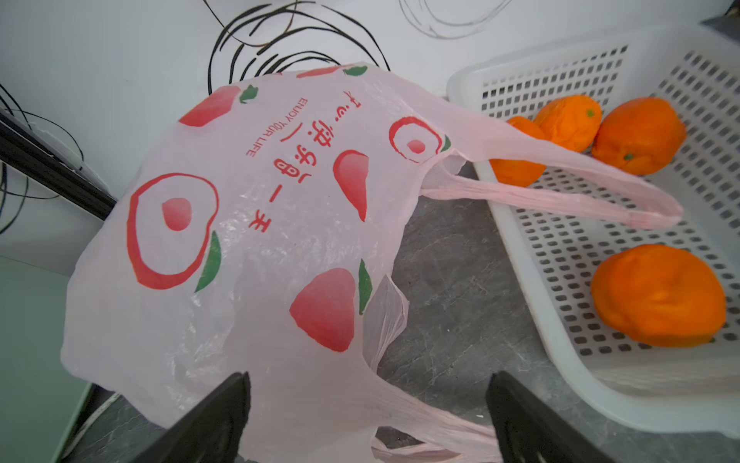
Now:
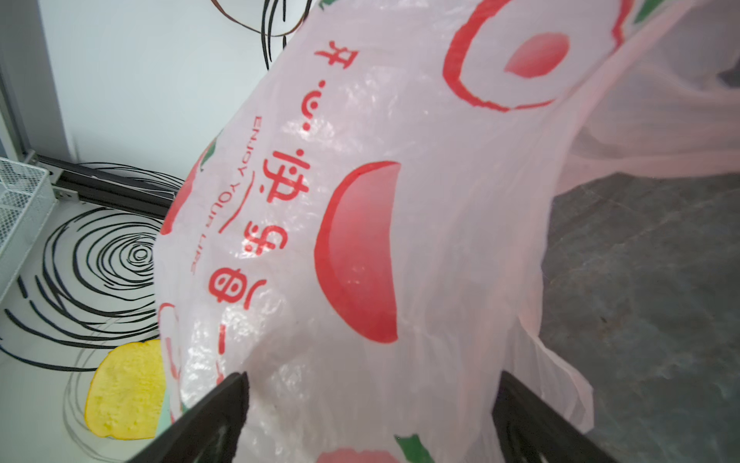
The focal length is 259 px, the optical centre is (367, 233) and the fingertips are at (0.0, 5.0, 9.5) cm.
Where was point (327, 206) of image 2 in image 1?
[336, 157]
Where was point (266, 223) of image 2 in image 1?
[309, 150]
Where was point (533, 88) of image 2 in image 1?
[414, 155]
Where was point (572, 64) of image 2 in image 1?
[424, 154]
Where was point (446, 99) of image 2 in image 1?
[384, 140]
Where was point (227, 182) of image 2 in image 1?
[278, 120]
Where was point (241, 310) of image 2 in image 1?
[296, 182]
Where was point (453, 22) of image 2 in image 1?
[393, 117]
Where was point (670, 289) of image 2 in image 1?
[433, 269]
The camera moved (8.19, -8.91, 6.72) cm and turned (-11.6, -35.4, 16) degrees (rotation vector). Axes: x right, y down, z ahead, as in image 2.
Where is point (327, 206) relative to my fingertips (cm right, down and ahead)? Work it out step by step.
In image 1: (336, 157)
Lens distortion: small
Without the rotation = (336, 157) rotated by (11.6, 35.4, -16) degrees = (476, 72)
Parallax in x = 476 - 327 = 149 px
Pixels from centre = 476 - 367 = 109 px
Depth = (focal length * move right - pixels from centre * move ahead) / parallax = (259 * 8.19 - 109 * 6.72) / 149 = (2121.21 - 732.48) / 149 = 1388.73 / 149 = 9.3 cm
Right of the camera = (x - centre x) * depth / focal length = (327 - 367) * 9.3 / 259 = -1.4 cm
Down from the camera = (y - centre y) * depth / focal length = (206 - 233) * 9.3 / 259 = -1.0 cm
Offset = (right, down, depth) - fingertips = (-1.4, -1.0, 9.3) - (0.0, 5.0, 9.5) = (-1.4, -6.0, -0.2) cm
Between the fingers? no
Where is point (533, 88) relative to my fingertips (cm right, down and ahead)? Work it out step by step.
In image 1: (414, 155)
Lens distortion: small
Without the rotation = (414, 155) rotated by (11.6, 35.4, -16) degrees = (598, 2)
Parallax in y = 2 - 88 = -86 px
Pixels from centre = 2 - 233 = -231 px
Depth = (focal length * move down - pixels from centre * move ahead) / parallax = (259 * (-8.91) - (-231) * 6.72) / (-86) = (-2307.69 - (-1552.32)) / (-86) = -755.37 / (-86) = 8.8 cm
Right of the camera ≈ 5.7 cm
Down from the camera ≈ -4.7 cm
Offset = (right, down, depth) - fingertips = (5.7, -4.7, 8.8) - (0.0, 5.0, 9.5) = (5.7, -9.7, -0.7) cm
Between the fingers? no
